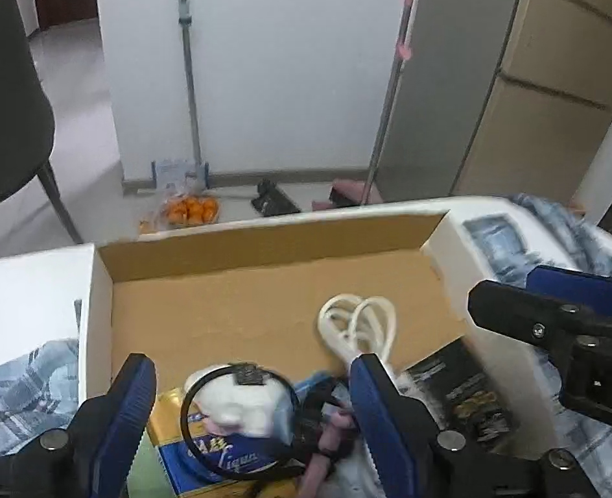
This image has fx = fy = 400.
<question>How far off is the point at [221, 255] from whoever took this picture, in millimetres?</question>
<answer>about 241 mm</answer>
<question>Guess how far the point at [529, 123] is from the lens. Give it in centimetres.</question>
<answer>about 86.6 cm</answer>
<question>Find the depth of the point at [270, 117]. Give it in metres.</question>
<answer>about 1.270 m</answer>
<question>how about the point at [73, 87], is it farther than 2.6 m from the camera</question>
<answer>no</answer>
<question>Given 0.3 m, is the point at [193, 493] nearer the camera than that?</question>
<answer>yes</answer>
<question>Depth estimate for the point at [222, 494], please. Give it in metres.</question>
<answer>about 0.144 m</answer>
